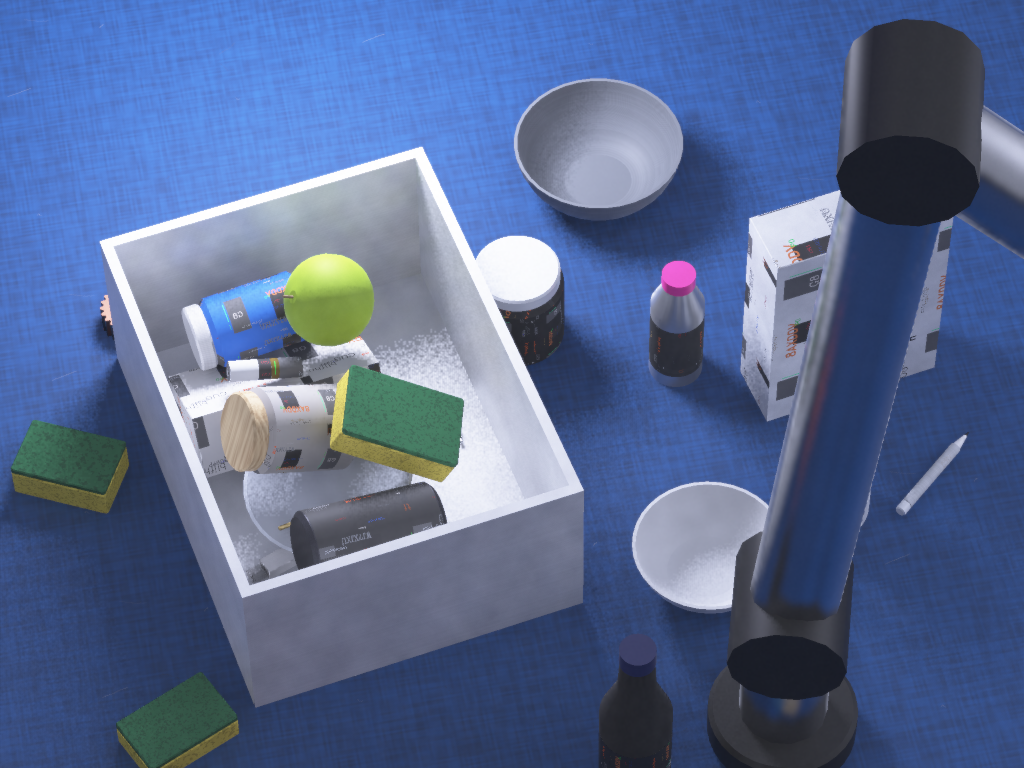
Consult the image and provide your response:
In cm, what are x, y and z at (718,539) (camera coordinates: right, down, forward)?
(18.1, 13.6, 345.5)

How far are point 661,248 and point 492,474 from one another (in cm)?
30.1

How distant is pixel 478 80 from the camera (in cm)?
378.0

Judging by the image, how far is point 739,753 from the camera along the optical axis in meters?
3.290

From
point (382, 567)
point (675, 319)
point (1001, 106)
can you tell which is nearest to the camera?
point (382, 567)

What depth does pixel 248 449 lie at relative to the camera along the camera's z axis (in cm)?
335.4

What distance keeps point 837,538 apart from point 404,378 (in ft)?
2.078

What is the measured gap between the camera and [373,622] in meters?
3.326

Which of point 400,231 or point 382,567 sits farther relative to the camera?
point 400,231

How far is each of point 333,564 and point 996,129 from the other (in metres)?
0.794

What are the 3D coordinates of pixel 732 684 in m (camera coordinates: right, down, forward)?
(0.186, 0.254, 3.330)

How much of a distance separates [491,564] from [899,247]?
68.6 centimetres

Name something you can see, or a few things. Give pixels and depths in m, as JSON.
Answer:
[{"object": "sponge", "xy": [70, 466], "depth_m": 3.471}, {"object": "jar", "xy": [240, 323], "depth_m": 3.464}]

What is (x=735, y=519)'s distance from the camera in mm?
3450

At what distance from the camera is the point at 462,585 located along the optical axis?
333.1cm

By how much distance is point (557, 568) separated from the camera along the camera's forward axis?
336.5 cm

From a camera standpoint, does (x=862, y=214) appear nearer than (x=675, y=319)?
Yes

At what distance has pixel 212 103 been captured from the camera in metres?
3.766
